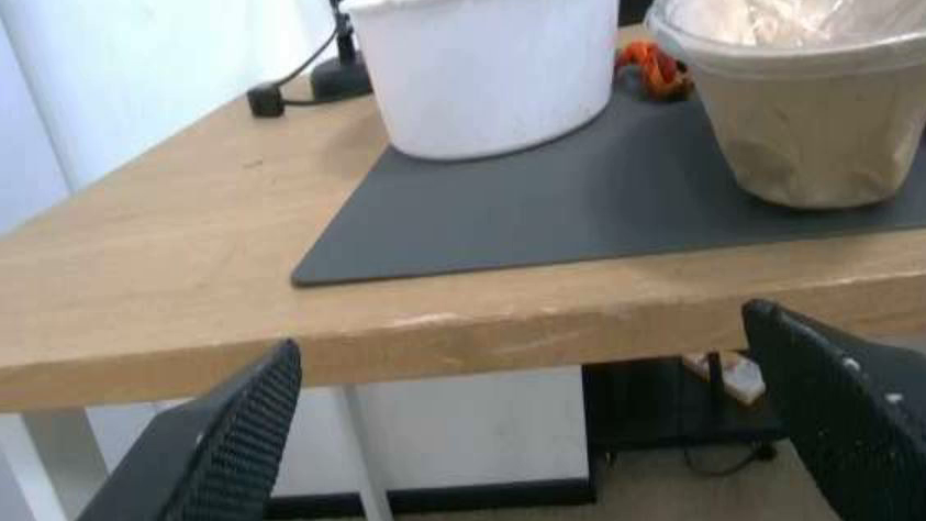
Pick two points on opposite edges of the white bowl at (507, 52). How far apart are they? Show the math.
True span: about 17.7 cm
Endpoints: (371, 82), (615, 29)
Apparent span = sqrt((615 - 371)^2 + (82 - 29)^2) = 250 px
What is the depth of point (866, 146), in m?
0.210
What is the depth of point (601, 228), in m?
0.266
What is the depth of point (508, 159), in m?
0.365
